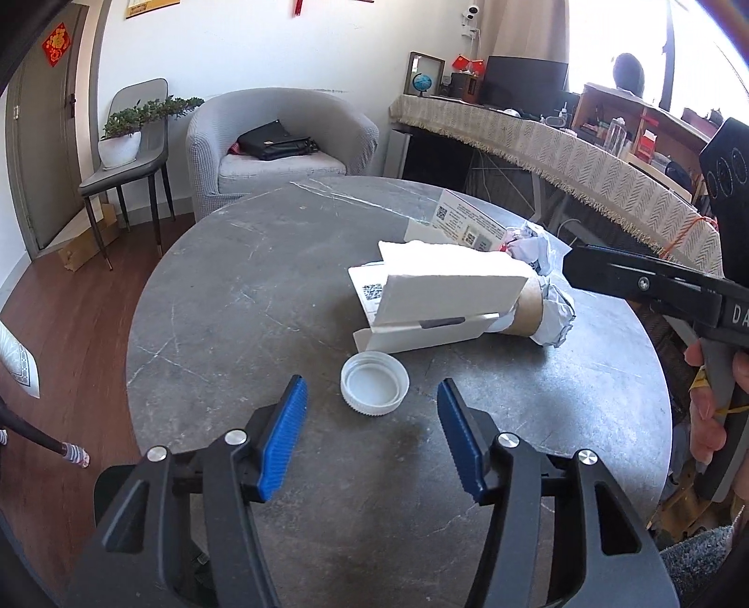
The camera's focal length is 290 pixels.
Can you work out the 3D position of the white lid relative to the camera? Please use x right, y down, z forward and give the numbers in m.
(0.001, 0.037, 0.129)

